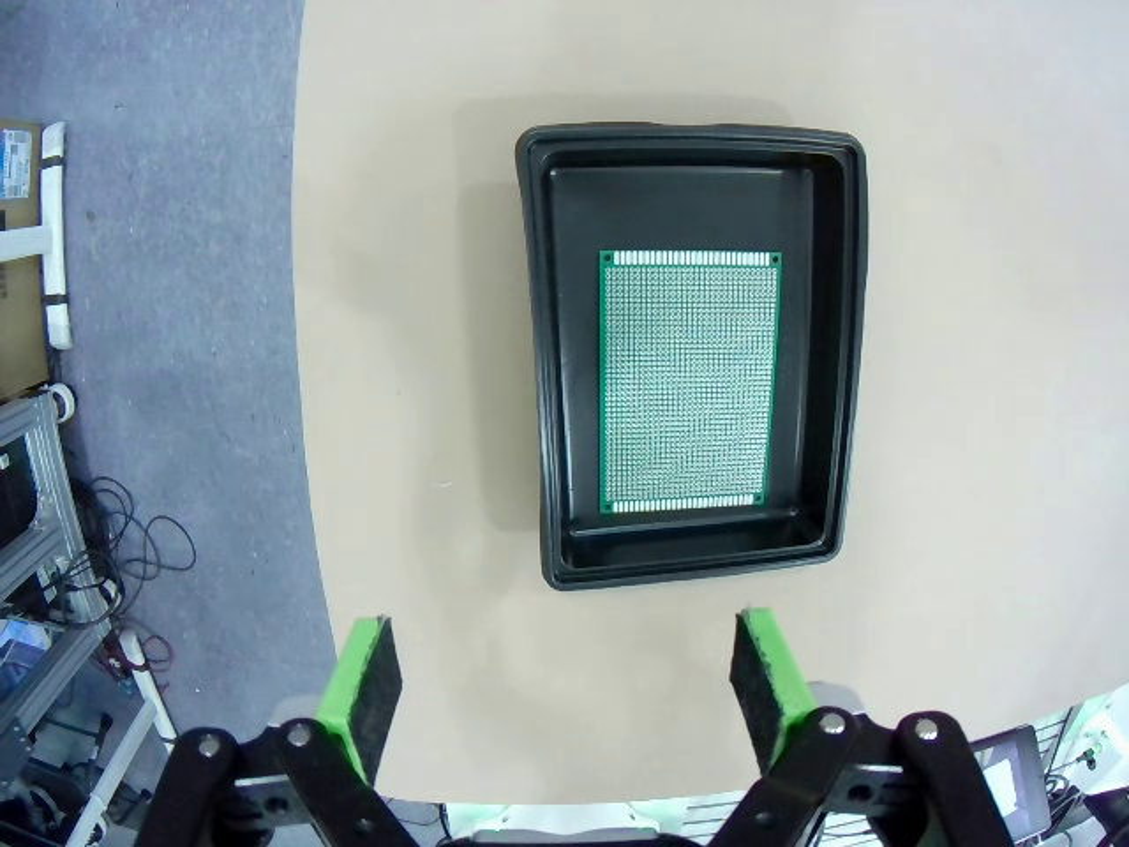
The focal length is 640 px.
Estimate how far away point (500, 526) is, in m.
0.294
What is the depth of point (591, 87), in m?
0.231
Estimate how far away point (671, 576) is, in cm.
27.5
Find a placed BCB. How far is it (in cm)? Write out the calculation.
Pixel: (688, 380)
Edges: (600, 382), (775, 382)
Size in pixels = 775 - 600 = 175 px
Physical size ≈ 8.0 cm
Depth = focal length × physical size / size in pixels = 640 × 8.0 / 175 = 29.3 cm
